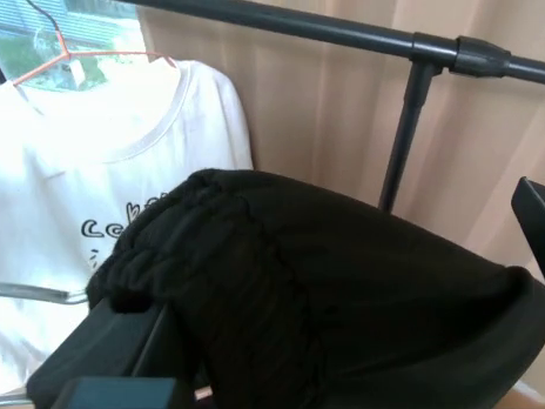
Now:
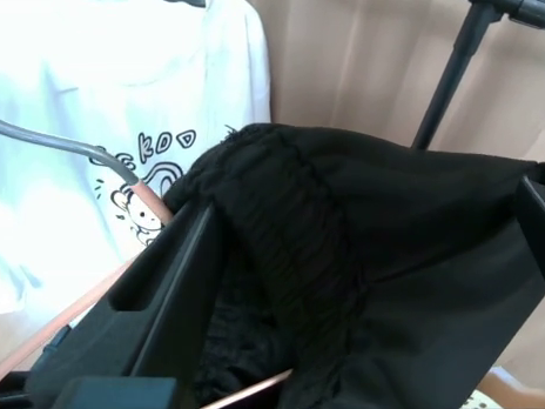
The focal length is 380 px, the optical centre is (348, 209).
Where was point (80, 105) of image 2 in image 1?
[67, 186]
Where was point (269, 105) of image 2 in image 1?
[251, 159]
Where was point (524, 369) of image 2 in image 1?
[541, 383]
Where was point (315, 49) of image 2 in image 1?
[287, 103]
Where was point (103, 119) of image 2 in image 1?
[91, 195]
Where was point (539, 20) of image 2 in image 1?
[475, 71]
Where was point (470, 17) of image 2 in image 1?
[413, 75]
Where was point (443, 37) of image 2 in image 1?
[404, 80]
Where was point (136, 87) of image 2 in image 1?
[119, 162]
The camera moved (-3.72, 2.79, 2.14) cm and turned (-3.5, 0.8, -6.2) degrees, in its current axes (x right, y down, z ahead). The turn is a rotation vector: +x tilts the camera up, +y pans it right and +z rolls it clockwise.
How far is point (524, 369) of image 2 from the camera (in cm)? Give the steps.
In image 1: (541, 383)
Lens distortion: small
Corrected for the turn = (541, 383) rotated by (3.5, -0.8, 6.2) degrees = (511, 373)
Parallax in x = 511 − 524 = -13 px
Pixels from centre = 511 − 348 = 163 px
Depth = (focal length × move right − pixels from centre × move ahead) ÷ parallax = (380 × (-3.72) − 163 × 2.14) ÷ (-13) = (-1413.6 − 348.82) ÷ (-13) = -1762.42 ÷ (-13) = 135.6 cm
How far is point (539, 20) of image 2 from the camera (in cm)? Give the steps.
In image 1: (475, 71)
Lens distortion: small
Corrected for the turn = (475, 71) rotated by (3.5, -0.8, 6.2) degrees = (488, 60)
Parallax in x = 488 − 539 = -51 px
Pixels from centre = 488 − 348 = 140 px
Depth = (focal length × move right − pixels from centre × move ahead) ÷ parallax = (380 × (-3.72) − 140 × 2.14) ÷ (-51) = (-1413.6 − 299.6) ÷ (-51) = -1713.2 ÷ (-51) = 33.6 cm
